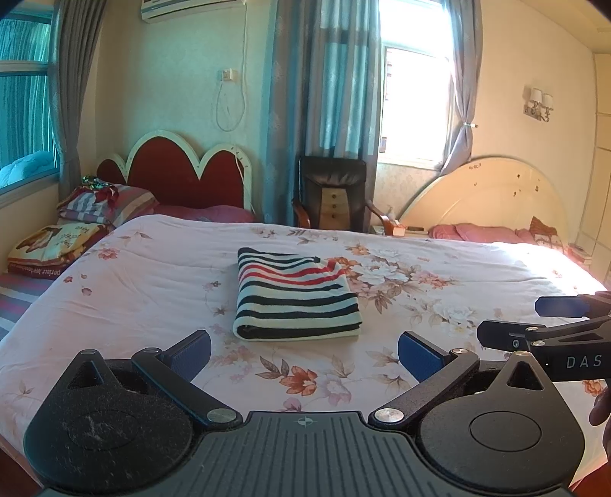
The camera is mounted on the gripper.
From the camera's viewpoint, is point (192, 304) closer in than point (210, 220)?
Answer: yes
Which is at a greater distance from the camera, point (358, 254) or point (238, 44)? Answer in a sentence.
Answer: Point (238, 44) sits farther back.
Say the depth of point (420, 302). Use centimeters. Tell me briefly.
Answer: 60 centimeters, roughly.
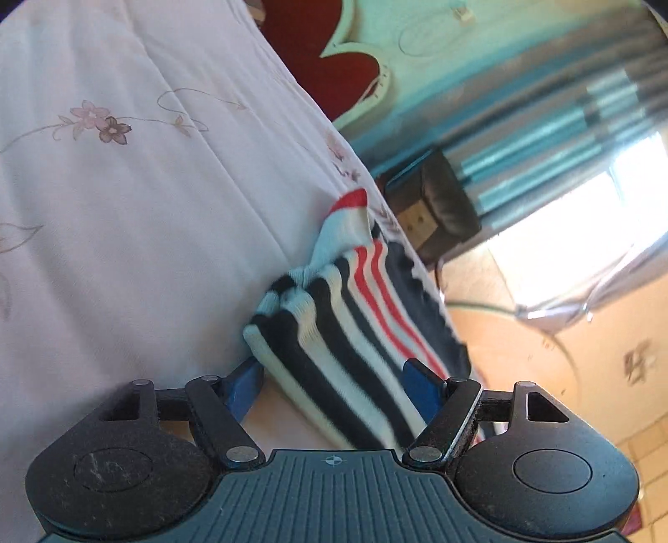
From the camera's viewpoint, is point (185, 192) closer in than point (376, 119)?
Answer: yes
Which is at a greater distance from the camera, point (558, 310) or point (90, 359)? Answer in a sentence.
Answer: Point (558, 310) sits farther back.
Say the depth of point (595, 262). Use centimeters. Tell me briefly.
Answer: 138 centimeters, roughly.
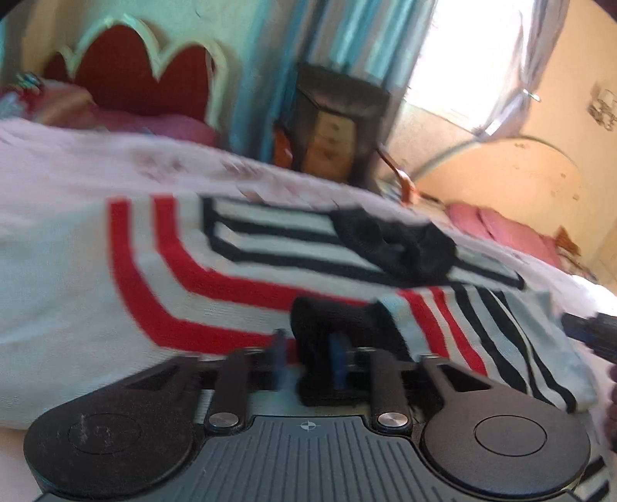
From the camera's viewpoint, is point (327, 487) closer in than point (183, 291)?
Answer: yes
Which is at a greater distance from the camera, point (348, 471) or point (461, 120)? Answer in a sentence.
Answer: Point (461, 120) sits farther back.
Say the depth of point (158, 245). Use centimeters. Tell me briefly.
Answer: 18 centimeters, roughly.
